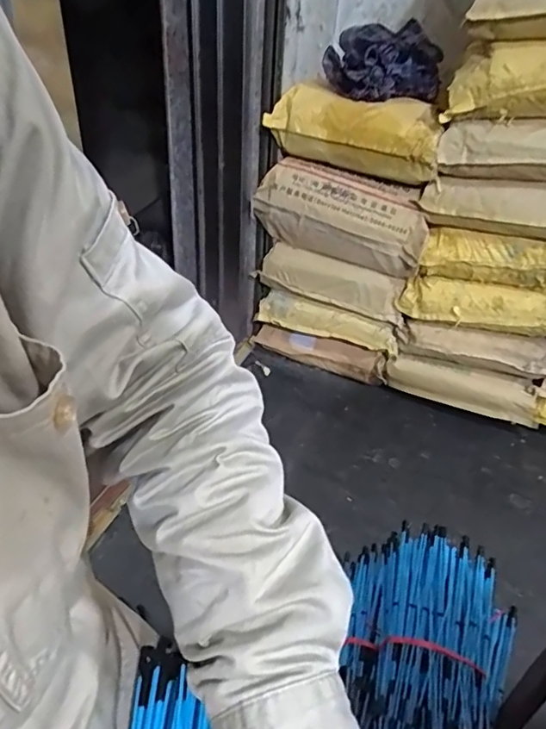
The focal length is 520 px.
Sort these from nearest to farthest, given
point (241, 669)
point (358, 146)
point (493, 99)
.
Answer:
point (241, 669) < point (493, 99) < point (358, 146)

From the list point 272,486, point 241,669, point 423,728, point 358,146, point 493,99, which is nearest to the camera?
point 241,669

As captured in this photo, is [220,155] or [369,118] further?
[220,155]

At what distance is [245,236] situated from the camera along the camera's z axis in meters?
1.455

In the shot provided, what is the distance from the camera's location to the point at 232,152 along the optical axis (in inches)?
52.56

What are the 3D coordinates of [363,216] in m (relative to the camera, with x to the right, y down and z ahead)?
(0.227, -0.369, 1.307)

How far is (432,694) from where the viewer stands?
0.590 m

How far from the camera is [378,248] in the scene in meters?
1.340

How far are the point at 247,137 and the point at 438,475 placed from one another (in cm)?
97.6

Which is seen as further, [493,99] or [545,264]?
[545,264]

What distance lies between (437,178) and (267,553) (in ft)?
3.832

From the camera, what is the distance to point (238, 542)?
10.19 inches

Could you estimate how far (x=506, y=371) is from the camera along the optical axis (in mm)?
1382

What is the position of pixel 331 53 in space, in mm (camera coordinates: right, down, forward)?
(138, -727, 1224)

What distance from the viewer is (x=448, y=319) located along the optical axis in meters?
1.362

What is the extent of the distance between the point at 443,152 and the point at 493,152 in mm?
113

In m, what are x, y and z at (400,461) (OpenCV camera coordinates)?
(0.324, 0.247, 1.334)

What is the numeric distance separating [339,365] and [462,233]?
494 mm

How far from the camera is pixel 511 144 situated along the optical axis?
3.673ft

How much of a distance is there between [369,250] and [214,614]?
1.213 meters

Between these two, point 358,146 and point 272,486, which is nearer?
point 272,486

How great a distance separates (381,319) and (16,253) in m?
1.302

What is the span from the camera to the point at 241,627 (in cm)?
25.0
